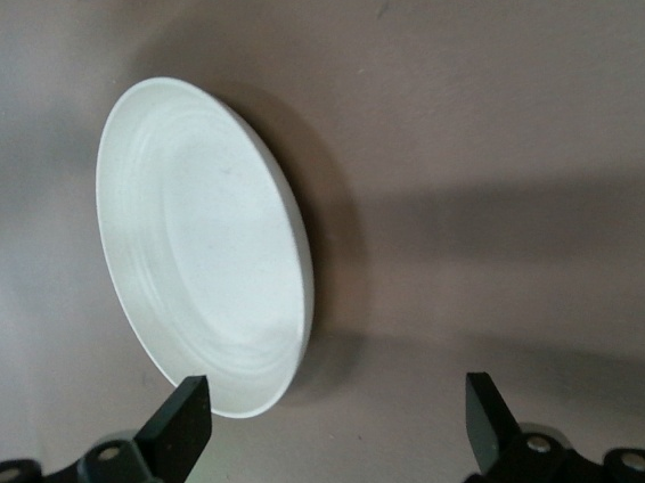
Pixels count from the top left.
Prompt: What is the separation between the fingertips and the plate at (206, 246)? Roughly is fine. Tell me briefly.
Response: The fingertips are 0.15 m from the plate at (206, 246).

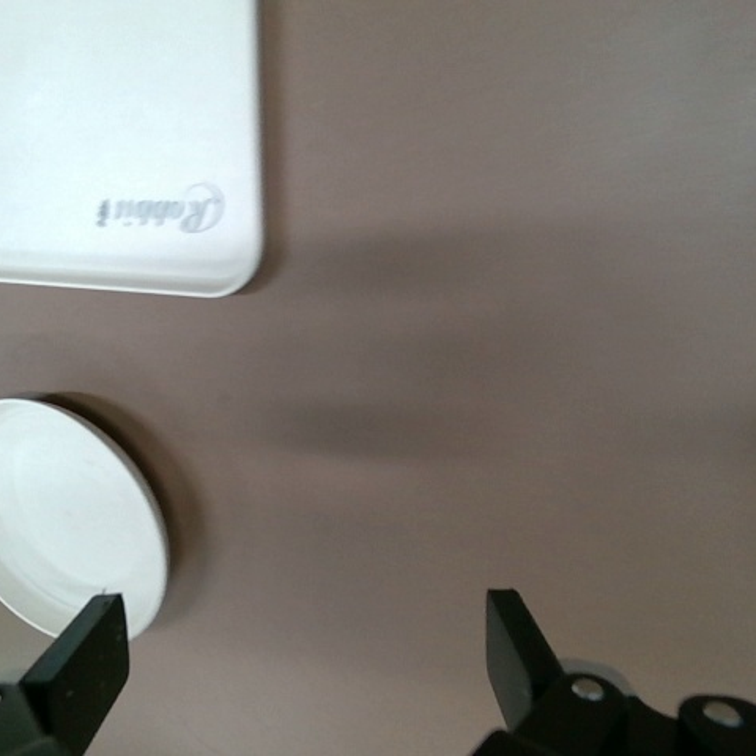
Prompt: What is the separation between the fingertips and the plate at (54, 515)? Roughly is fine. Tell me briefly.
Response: The fingertips are 0.37 m from the plate at (54, 515).

